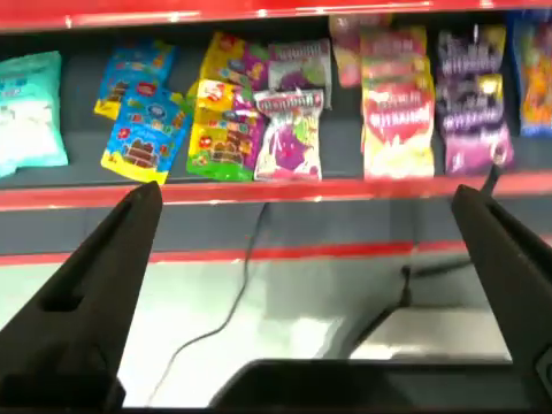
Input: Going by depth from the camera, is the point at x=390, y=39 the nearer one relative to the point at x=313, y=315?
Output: Yep
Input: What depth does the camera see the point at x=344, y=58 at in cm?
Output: 64.4 centimeters
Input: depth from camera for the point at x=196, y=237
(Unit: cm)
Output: 95.1 centimeters
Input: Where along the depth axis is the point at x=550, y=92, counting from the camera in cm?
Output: 59.6 centimeters
